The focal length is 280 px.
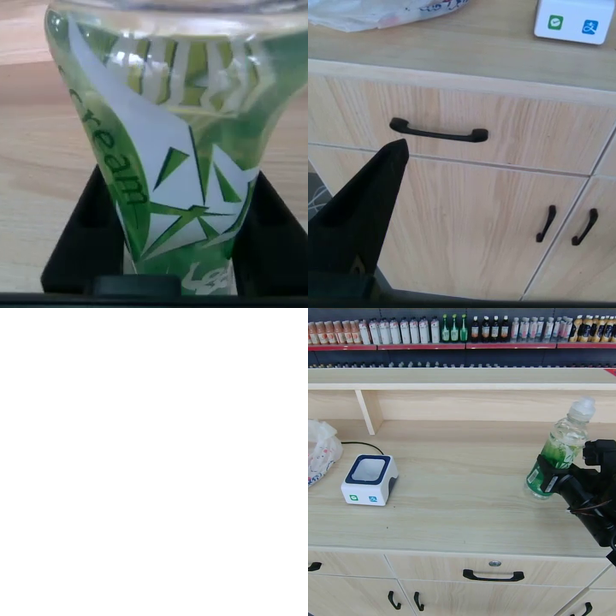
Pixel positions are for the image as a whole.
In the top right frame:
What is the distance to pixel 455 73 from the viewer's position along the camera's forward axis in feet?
1.058

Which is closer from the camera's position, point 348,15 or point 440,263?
point 348,15

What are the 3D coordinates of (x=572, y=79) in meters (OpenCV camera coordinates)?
(0.125, -0.083, 0.314)

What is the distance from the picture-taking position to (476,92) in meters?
0.328

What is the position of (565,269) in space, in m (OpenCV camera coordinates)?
(0.250, 0.281, 0.669)

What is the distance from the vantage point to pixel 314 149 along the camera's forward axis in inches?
18.49

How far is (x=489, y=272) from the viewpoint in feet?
2.475

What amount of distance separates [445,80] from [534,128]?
121 mm

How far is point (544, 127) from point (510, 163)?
8.5 centimetres

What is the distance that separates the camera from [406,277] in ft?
2.932

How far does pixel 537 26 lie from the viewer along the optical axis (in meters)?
0.367

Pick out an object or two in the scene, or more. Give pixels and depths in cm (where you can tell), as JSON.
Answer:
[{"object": "white barcode scanner", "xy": [575, 20], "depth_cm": 35.3}, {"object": "white shopping bag", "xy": [368, 10]}]

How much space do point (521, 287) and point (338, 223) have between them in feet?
2.749

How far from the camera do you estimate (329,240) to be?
0.078 m

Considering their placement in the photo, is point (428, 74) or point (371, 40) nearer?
point (428, 74)

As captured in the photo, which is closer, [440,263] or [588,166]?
[588,166]

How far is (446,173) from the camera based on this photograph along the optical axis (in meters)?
0.455

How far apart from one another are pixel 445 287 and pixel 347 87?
75.0cm
